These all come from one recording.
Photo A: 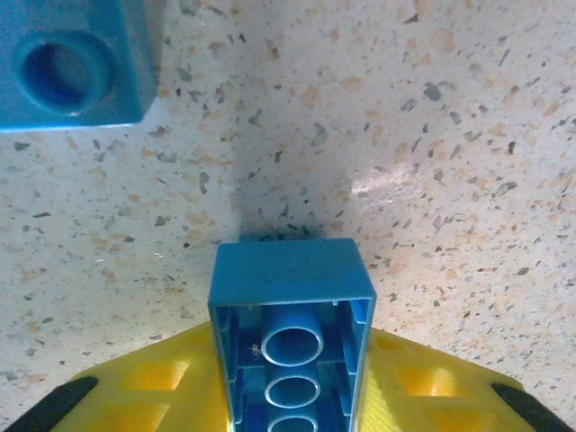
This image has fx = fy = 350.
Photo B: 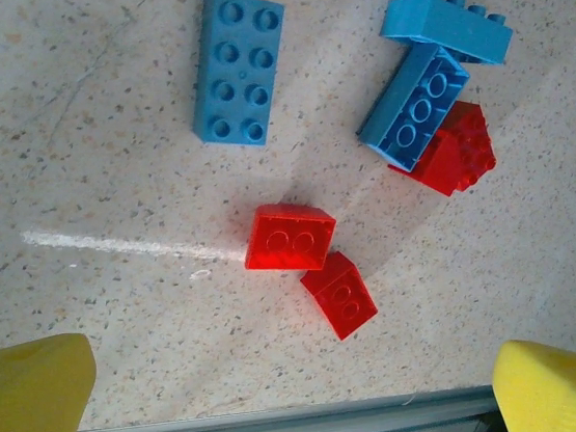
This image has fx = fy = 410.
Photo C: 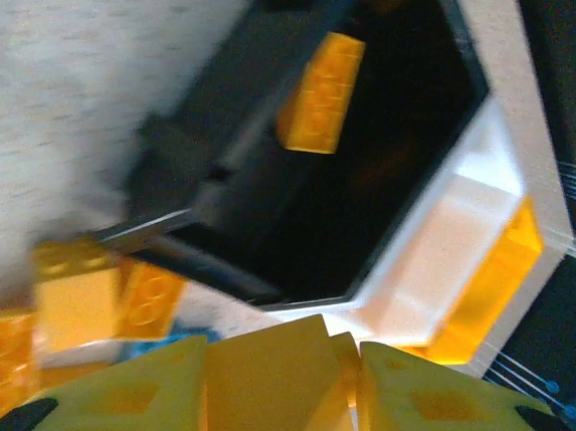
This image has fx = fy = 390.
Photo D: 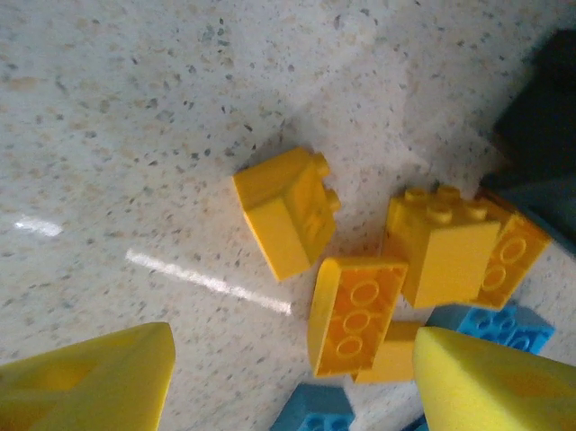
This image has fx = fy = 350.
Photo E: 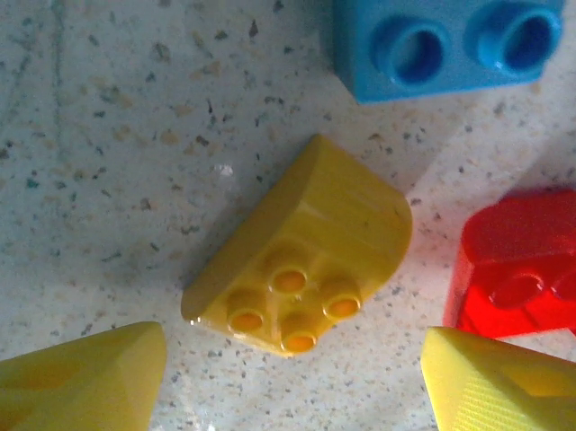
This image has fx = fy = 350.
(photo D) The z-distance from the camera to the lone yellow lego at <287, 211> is 11 cm.
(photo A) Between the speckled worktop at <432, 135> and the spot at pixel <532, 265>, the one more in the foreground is the speckled worktop at <432, 135>.
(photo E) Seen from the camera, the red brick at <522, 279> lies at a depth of 8 cm.
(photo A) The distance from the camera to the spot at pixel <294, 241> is 8 cm.
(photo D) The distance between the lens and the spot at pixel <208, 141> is 13 cm.
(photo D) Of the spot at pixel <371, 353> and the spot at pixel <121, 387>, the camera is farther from the spot at pixel <371, 353>.
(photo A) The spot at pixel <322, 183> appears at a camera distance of 8 cm.
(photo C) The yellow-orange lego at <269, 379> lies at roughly 8 cm from the camera.
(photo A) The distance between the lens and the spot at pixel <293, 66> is 7 cm.
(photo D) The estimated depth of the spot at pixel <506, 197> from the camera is 13 cm.
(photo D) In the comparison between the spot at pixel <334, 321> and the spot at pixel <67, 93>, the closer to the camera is the spot at pixel <67, 93>.
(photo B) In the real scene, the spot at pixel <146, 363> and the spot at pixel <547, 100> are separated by 33 cm, point to point.
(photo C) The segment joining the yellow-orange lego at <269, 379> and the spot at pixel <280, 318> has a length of 23 cm.
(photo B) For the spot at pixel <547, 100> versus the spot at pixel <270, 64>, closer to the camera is the spot at pixel <270, 64>.
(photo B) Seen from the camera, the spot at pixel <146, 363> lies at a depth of 24 cm.
